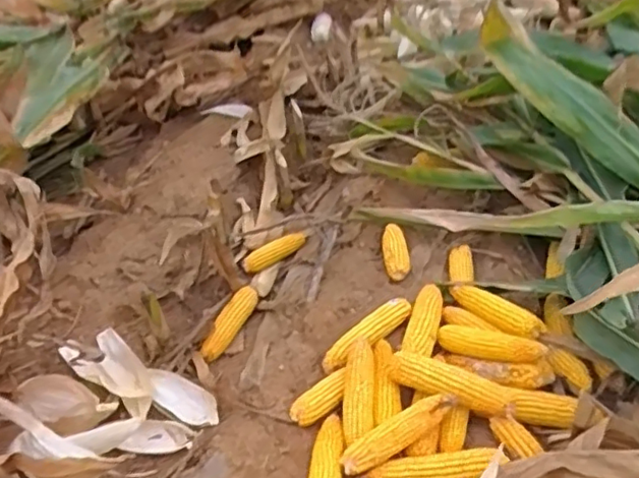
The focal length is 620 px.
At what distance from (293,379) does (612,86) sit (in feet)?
2.506

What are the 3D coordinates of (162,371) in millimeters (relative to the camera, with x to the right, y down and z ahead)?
(-282, 238, 1114)

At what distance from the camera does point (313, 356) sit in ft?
3.573

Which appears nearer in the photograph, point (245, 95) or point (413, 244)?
point (413, 244)

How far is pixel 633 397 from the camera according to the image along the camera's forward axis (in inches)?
39.17

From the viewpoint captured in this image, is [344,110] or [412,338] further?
[344,110]

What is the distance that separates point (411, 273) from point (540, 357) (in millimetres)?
332

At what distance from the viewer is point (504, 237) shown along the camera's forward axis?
4.167 ft

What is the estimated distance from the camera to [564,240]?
1127mm

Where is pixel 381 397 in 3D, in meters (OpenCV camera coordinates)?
(0.098, 0.253, 0.991)

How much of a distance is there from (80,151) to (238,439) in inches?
37.80

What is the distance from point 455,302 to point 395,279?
137 millimetres

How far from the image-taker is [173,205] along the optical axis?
1.370 metres

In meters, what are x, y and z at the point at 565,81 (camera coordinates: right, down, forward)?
(0.468, -0.299, 1.184)

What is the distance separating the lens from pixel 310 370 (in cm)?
107.0

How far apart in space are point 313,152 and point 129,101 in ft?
1.946

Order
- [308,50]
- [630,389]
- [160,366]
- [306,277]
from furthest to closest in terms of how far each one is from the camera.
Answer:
[308,50]
[306,277]
[160,366]
[630,389]

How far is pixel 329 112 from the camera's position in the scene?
161.8 cm

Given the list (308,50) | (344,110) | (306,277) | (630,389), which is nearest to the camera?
(630,389)

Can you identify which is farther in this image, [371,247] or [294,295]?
[371,247]

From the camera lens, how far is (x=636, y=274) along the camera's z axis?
0.516 metres

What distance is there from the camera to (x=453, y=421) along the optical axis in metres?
0.951

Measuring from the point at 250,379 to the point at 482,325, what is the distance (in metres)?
0.419
